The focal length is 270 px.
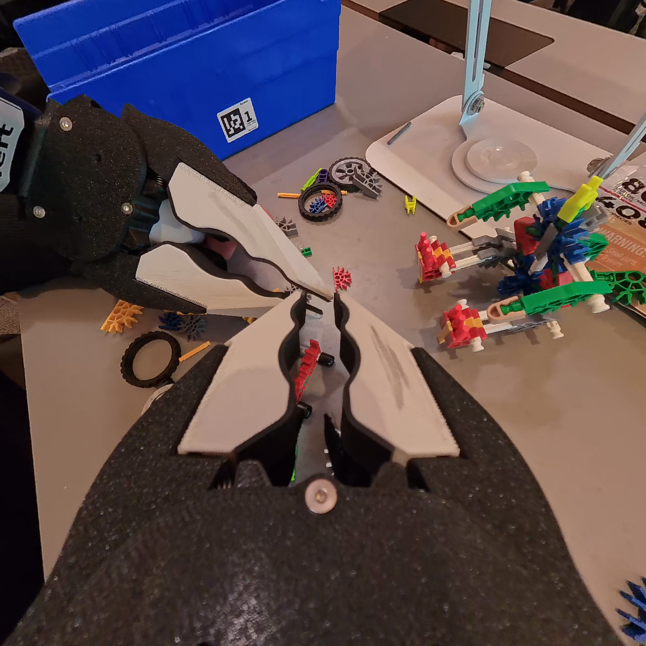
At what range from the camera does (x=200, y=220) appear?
13.9 cm

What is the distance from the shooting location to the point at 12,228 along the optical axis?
21.0cm

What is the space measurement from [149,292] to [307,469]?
0.457 ft

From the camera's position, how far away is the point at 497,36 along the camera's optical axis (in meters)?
0.375

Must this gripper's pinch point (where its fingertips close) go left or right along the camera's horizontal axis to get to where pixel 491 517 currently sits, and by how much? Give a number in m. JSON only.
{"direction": "right", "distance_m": 0.032}

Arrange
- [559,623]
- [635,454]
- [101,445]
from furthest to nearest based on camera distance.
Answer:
[101,445] → [635,454] → [559,623]

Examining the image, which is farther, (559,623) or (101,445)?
(101,445)

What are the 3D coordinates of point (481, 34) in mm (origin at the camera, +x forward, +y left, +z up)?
(226, -133, 241)

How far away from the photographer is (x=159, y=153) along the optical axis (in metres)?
0.133

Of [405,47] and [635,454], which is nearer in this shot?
[635,454]

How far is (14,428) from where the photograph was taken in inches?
9.28

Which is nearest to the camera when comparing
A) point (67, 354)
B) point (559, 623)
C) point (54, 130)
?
point (559, 623)

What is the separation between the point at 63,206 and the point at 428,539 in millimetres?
194

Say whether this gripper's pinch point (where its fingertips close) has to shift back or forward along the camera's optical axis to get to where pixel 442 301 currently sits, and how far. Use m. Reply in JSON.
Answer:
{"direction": "forward", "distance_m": 0.059}

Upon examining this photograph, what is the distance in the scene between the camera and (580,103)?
11.69 inches

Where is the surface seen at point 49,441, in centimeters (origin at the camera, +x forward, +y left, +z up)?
(19.4, 19.6, -8.5)

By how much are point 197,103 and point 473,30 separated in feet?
0.808

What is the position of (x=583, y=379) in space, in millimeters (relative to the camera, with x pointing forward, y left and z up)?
(177, -170, -37)

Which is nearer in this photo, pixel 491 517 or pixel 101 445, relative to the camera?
pixel 491 517

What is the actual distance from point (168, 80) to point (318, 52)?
159mm

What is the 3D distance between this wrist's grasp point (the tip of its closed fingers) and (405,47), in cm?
46.0

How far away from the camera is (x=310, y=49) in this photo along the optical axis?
0.915ft

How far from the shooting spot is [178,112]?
0.841 feet

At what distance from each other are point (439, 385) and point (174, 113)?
1.074ft

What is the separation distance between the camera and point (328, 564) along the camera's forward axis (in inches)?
1.70

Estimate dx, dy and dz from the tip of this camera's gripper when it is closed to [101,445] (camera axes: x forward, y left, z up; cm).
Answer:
(3.7, 15.6, -10.1)

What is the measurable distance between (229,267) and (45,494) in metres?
0.203
